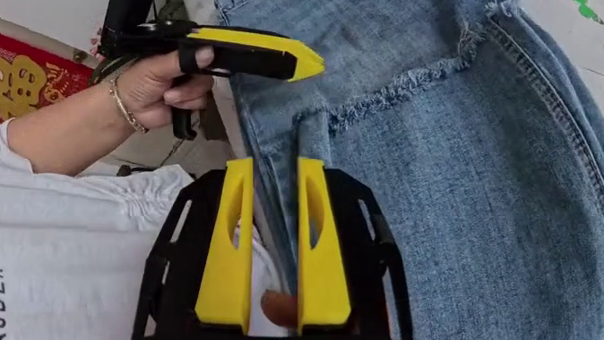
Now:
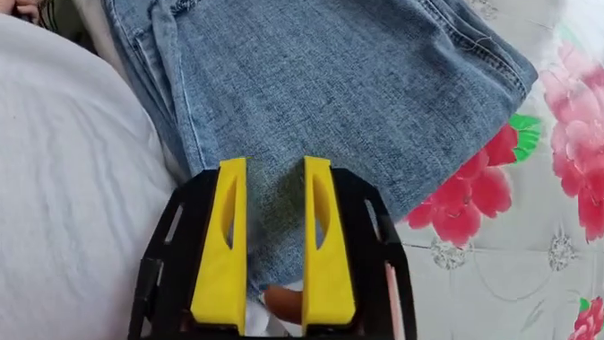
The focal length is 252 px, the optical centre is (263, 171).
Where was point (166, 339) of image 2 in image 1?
on the gripper
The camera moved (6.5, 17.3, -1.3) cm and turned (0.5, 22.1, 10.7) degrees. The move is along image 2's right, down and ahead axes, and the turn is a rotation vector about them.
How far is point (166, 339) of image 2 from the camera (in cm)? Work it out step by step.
Match in image 1: it moves with the camera, so can't triangulate
Depth by eye ≈ 4.9 cm
